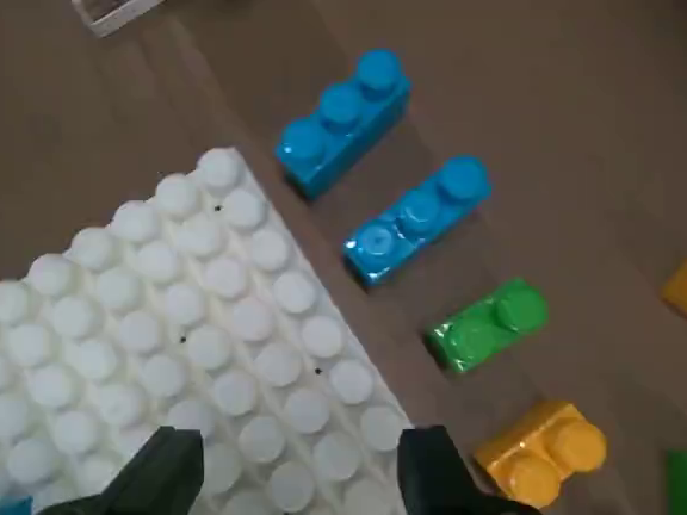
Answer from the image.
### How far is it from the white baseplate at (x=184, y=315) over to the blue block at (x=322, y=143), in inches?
Estimated: 5.3 in.

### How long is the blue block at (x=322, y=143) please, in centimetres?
Around 9.3 cm long.

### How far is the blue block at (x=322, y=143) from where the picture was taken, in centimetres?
Looks like 27.6 cm.

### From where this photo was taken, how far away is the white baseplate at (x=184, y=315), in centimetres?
It's about 28.2 cm away.

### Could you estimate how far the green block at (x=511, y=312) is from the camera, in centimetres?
Roughly 25.4 cm.

